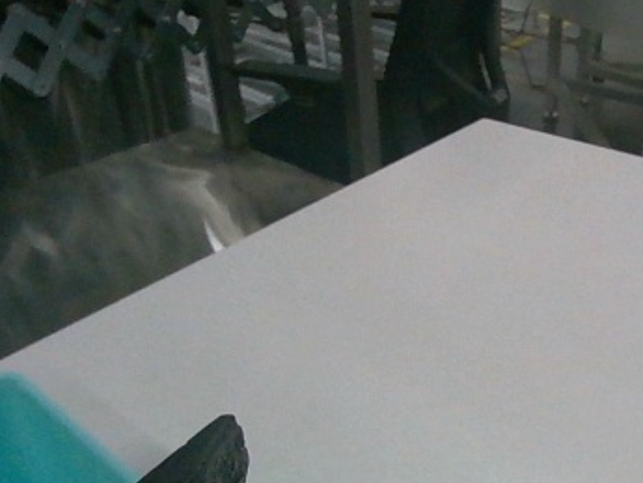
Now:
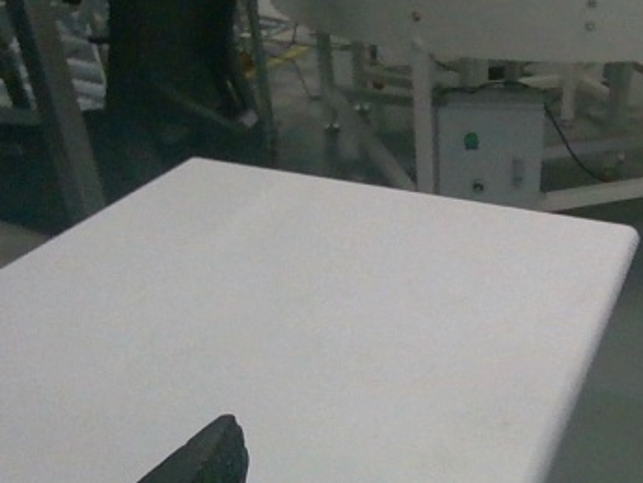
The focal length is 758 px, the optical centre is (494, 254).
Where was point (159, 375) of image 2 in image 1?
[480, 291]
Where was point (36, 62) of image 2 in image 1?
[349, 26]
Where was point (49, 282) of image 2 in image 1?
[378, 205]
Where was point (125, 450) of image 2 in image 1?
[461, 344]
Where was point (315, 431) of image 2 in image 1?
[621, 356]
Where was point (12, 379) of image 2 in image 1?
[362, 276]
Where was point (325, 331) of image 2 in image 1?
[619, 276]
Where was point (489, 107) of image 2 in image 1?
out of view
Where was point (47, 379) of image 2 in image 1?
[389, 280]
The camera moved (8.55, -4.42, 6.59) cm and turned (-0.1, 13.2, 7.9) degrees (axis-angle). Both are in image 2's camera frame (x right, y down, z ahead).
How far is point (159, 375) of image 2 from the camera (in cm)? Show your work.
In image 1: (480, 291)
Lens distortion: small
Without the rotation = (480, 291) rotated by (0.1, -13.2, -7.9) degrees = (307, 305)
Shift in x = 307 - 159 = 148 px
Pixels from centre = 307 - 494 = -187 px
Depth = (focal length × move right - pixels from centre × move ahead) / shift = (758 × 8.55 - (-187) × 6.59) / 148 = (6480.9 - (-1232.33)) / 148 = 7713.23 / 148 = 52.1 cm
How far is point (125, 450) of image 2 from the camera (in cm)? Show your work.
In image 1: (461, 344)
Lens distortion: small
Without the rotation = (461, 344) rotated by (0.1, -13.2, -7.9) degrees = (295, 362)
Shift in x = 295 - 125 = 170 px
Pixels from centre = 295 - 494 = -199 px
Depth = (focal length × move right - pixels from centre × move ahead) / shift = (758 × 8.55 - (-199) × 6.59) / 170 = (6480.9 - (-1311.41)) / 170 = 7792.31 / 170 = 45.8 cm
